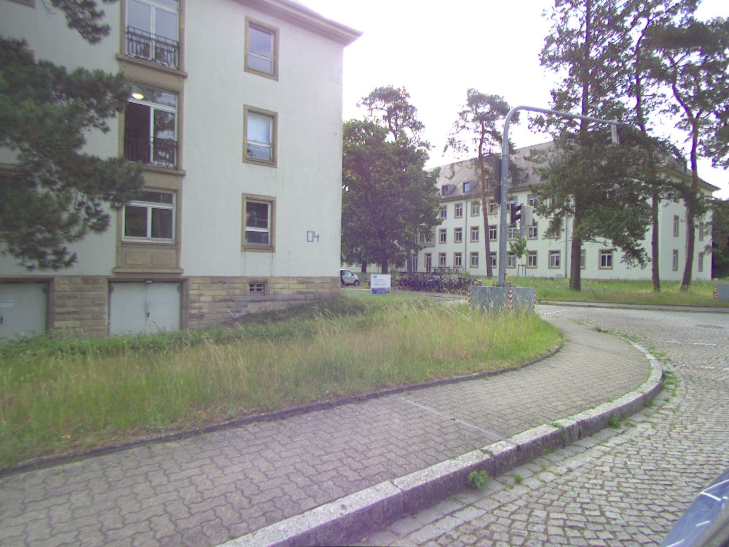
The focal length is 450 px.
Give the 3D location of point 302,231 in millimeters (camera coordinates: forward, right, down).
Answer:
(19752, -2713, -1787)

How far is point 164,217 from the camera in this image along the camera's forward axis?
1881 centimetres

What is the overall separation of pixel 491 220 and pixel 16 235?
5855 centimetres

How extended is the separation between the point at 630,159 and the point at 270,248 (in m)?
19.3

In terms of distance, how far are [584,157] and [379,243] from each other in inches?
633

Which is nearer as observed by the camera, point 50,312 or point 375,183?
point 50,312

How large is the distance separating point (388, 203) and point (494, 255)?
33.5 metres

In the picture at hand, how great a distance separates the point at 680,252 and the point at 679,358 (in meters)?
48.9

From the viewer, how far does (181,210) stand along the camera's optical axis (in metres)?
16.4

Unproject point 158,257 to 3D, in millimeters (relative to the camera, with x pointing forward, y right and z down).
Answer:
(15965, -7386, -547)

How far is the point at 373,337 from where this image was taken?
7985 mm

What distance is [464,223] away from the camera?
215ft

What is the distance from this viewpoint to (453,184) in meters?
69.4

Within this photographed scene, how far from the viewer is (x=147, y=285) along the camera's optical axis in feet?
53.0

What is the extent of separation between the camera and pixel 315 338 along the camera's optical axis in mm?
7232

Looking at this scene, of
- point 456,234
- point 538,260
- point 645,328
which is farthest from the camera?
point 456,234

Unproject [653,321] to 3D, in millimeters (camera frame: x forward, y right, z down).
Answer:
(14857, 9279, 1467)

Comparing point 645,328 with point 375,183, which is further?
point 375,183

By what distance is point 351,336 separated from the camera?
7.05 m

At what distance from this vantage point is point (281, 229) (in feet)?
62.6

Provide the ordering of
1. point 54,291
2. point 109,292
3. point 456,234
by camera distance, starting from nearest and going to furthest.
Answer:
point 54,291 → point 109,292 → point 456,234

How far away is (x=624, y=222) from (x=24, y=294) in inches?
970

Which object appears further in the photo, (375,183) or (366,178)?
(366,178)
